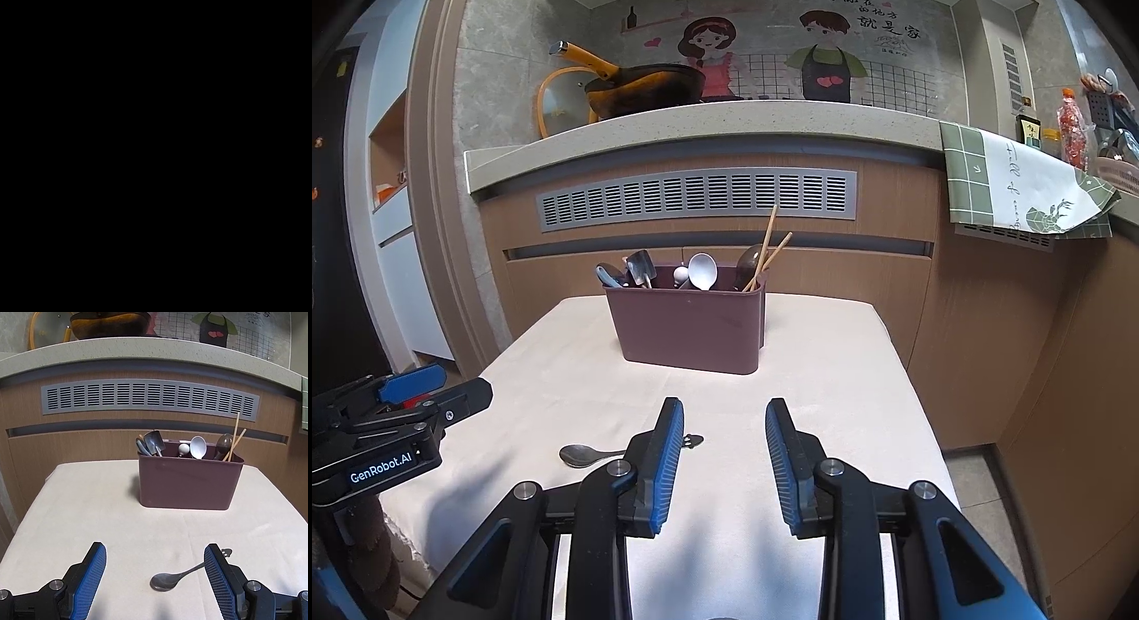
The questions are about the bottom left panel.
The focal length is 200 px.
Looking through the camera, the grey vent at (150, 398) is about 18.8in away.
The maroon utensil bin at (187, 483) sits deeper in the scene than the metal spoon at (165, 580), by 4.6in.
The straight-line distance between the maroon utensil bin at (187, 483) and the grey vent at (150, 398) is 9.9in.
The vector from the cream tablecloth at (96, 521) to the spot at pixel (200, 348) has a length of 17.4in.
The picture puts the spot at pixel (193, 430) at a depth of 20.9in.
A string stretched from the metal spoon at (165, 580) to the spot at pixel (74, 348) would measure 19.7in.
